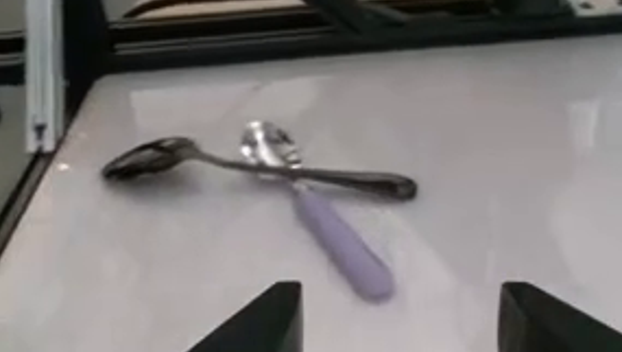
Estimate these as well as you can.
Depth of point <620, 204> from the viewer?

roughly 39.5 centimeters

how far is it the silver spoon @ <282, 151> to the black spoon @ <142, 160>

roughly 9.0 centimeters

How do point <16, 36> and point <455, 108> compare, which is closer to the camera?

point <455, 108>

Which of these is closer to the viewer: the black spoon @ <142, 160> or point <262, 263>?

point <262, 263>

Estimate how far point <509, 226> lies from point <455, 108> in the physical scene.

roughly 13.7 centimeters

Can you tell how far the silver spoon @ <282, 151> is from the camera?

roughly 47.2 centimeters

